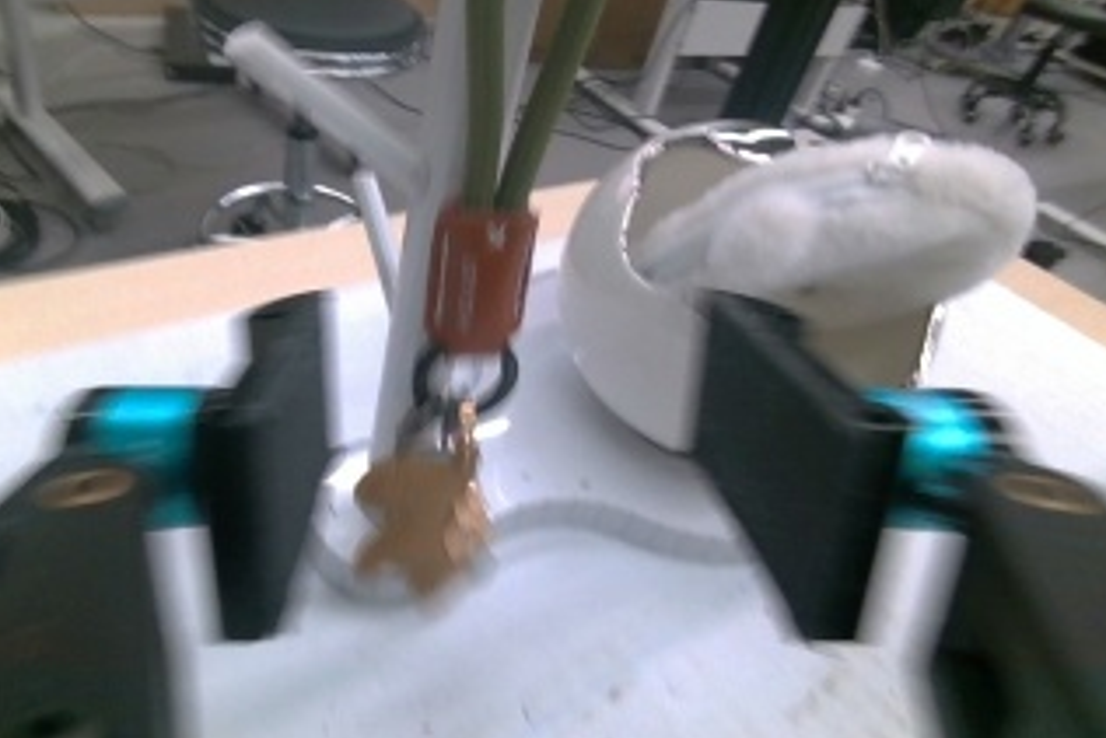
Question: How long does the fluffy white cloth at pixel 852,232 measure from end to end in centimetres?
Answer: 11.5 cm

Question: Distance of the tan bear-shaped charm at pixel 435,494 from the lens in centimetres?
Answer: 18.9 cm

